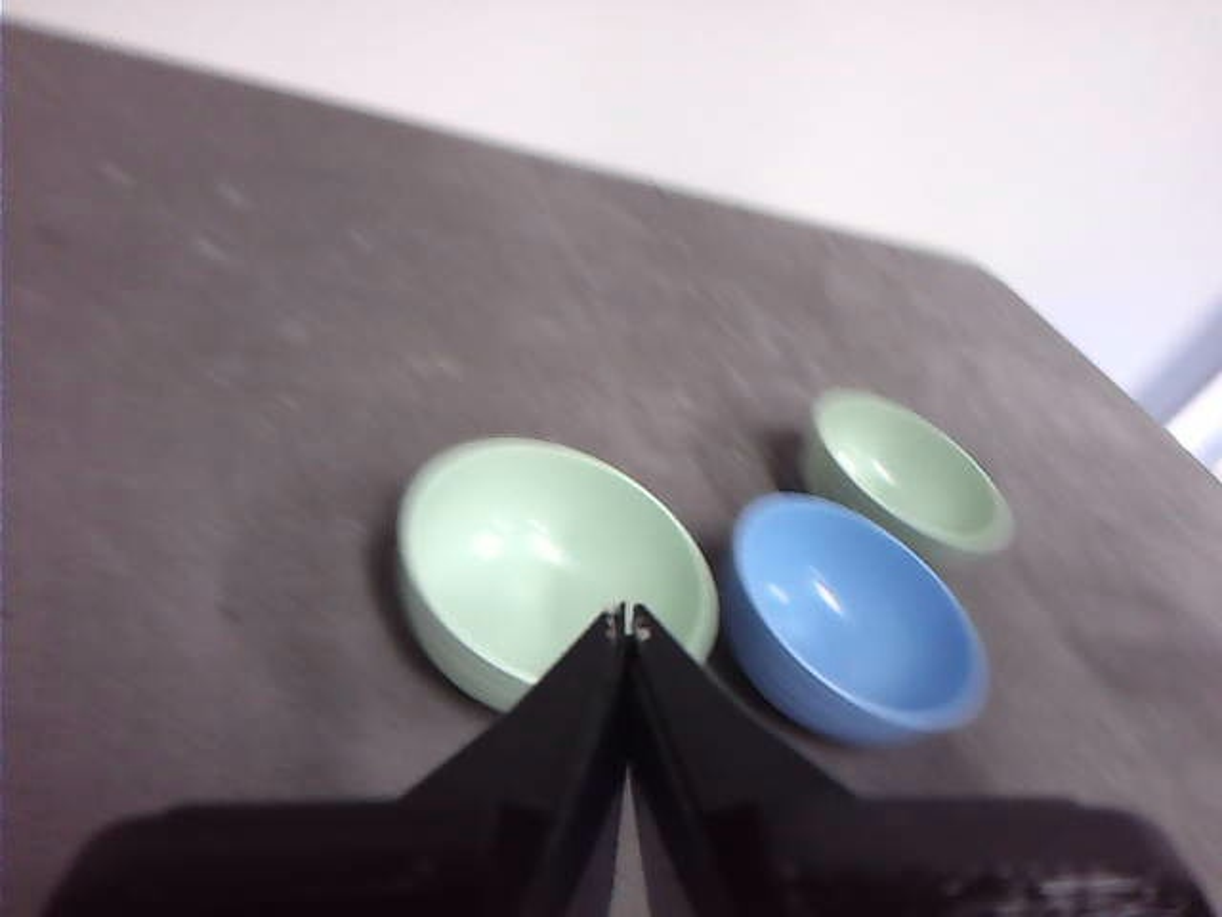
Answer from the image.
Determine whether the blue bowl at (846,631) is narrower than 10 inches. Yes or no?

yes

Which object has the greater depth, the blue bowl at (846,631) or the top green bowl at (875,457)?

Seen from the camera, of the blue bowl at (846,631) and the top green bowl at (875,457) the further one is the top green bowl.

